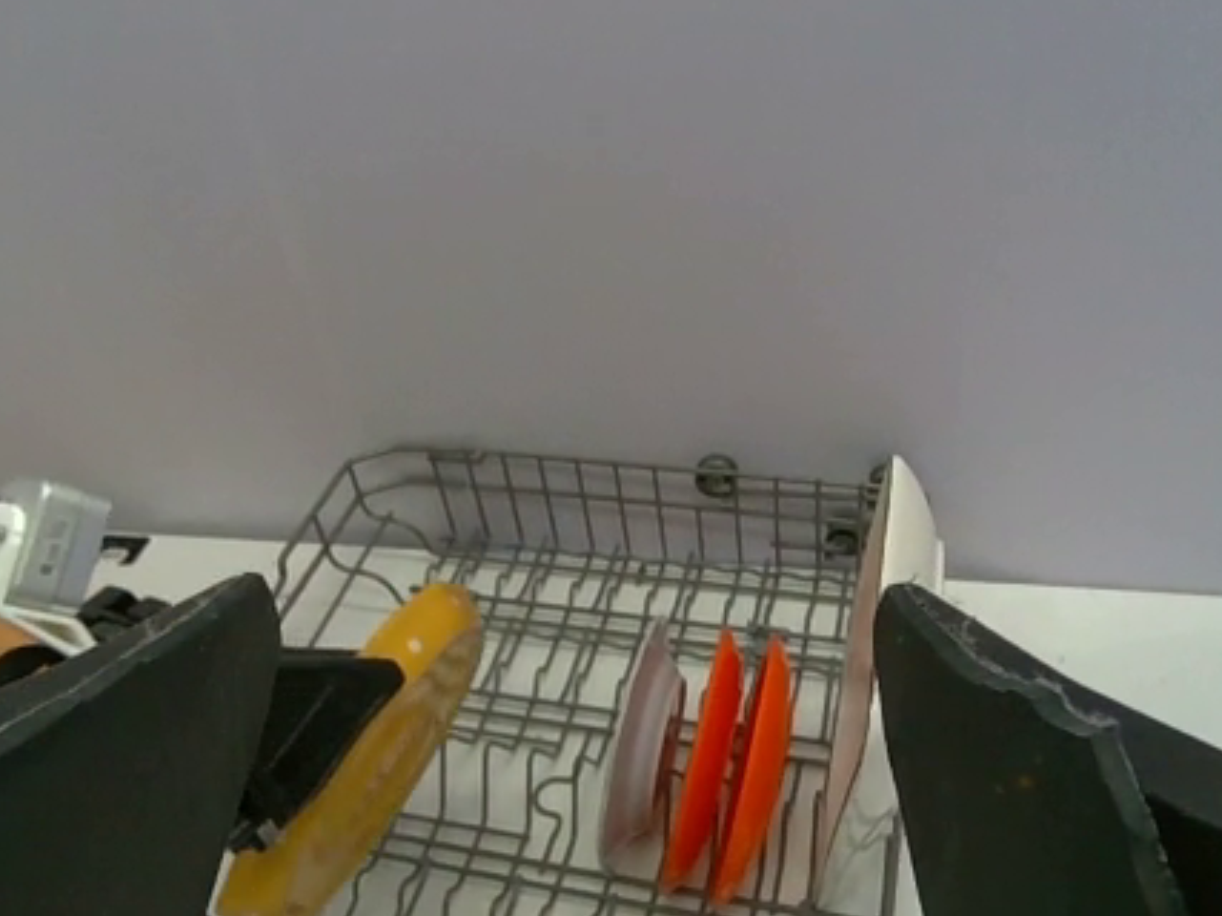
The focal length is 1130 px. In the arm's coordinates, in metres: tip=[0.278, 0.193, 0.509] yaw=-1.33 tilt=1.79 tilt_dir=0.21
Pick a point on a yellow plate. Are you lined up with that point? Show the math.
Yellow plate: pixel (279, 885)
Spot straight below the gripper: below the image
Error right in the image: about -0.183 m
Error up in the image: about 0.155 m
Image right, in the arm's axes = (cos(yaw), sin(yaw)) = (cos(-1.33), sin(-1.33)) = (0.238, -0.971)
Image up, in the arm's axes = (-sin(yaw), cos(yaw)) = (0.971, 0.238)
Move = error right * image right + error up * image up = -0.183 * (0.238, -0.971) + 0.155 * (0.971, 0.238) = (0.107, 0.215) m
New position = tip + move = (0.278, 0.193) + (0.107, 0.215) = (0.385, 0.408) m
Length of the move = sqrt(0.107^2 + 0.215^2) = 0.240 m
Lined up (within 0.02 m)? 0.240 >= 0.02, so no
